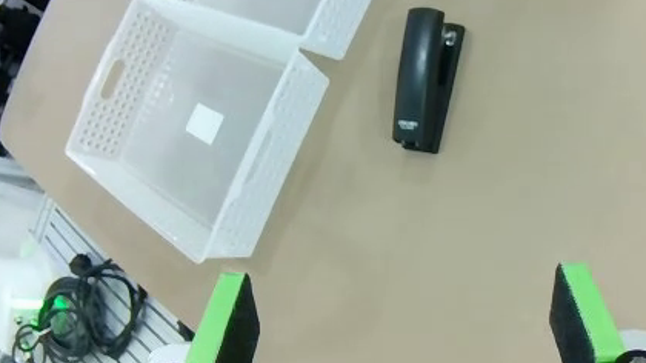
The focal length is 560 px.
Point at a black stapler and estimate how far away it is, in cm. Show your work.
Position in the image: (431, 43)
Edges: (411, 150), (438, 11)
Span in pixels = √((438 - 411)² + (150 - 11)²) = 142 px
Physical span ≈ 11.6 cm
Distance from the camera = focal length · physical span / span in pixels = 560 · 11.6 / 142 = 45.7 cm
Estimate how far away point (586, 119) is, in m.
0.427
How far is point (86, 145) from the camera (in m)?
0.615
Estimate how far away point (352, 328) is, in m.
0.459
